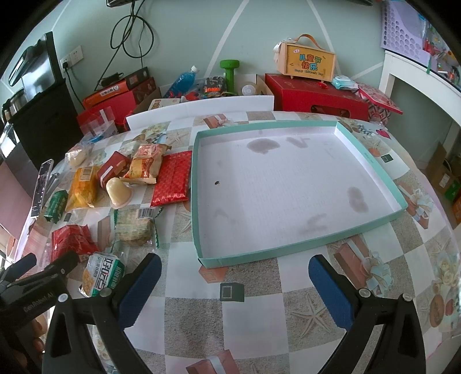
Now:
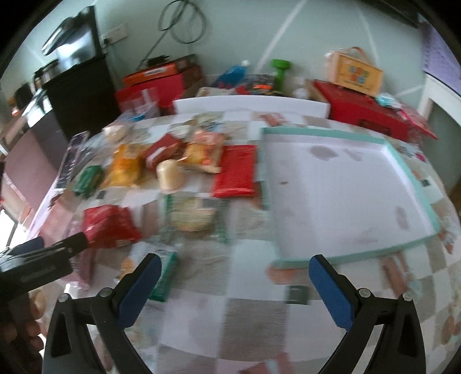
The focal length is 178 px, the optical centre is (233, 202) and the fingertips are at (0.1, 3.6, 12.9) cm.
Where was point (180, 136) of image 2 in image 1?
[128, 152]
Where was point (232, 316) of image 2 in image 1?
[172, 315]
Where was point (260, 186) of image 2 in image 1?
[190, 190]
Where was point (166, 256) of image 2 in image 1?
[110, 264]
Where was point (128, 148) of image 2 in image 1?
[84, 171]
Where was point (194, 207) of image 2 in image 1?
[134, 218]
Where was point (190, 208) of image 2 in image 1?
[131, 219]
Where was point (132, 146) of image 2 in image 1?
[88, 169]
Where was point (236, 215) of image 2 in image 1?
[172, 220]
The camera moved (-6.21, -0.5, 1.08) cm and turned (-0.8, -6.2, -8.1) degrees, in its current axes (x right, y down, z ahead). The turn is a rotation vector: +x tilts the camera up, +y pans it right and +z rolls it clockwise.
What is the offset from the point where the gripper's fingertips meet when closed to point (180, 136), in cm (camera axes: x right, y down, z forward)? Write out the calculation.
In image 1: (128, 152)
Lens distortion: too large to triangulate
Depth by eye ≈ 30.9 cm
Right of the camera ≈ -10.0 cm
Down from the camera ≈ -12.7 cm
From the fingertips = (right, down, depth) − fingertips = (-10.0, -12.7, 30.9) − (0.1, 3.6, 12.9) = (-10.1, -16.3, 18.0) cm
Between the fingers? no
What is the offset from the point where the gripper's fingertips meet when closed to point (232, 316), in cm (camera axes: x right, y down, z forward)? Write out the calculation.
In image 1: (172, 315)
Lens distortion: too large to triangulate
Depth by eye ≈ 14.7 cm
Right of the camera ≈ -0.1 cm
Down from the camera ≈ 11.0 cm
From the fingertips = (right, down, depth) − fingertips = (-0.1, 11.0, 14.7) − (0.1, 3.6, 12.9) = (-0.2, 7.4, 1.8) cm
Between the fingers? no
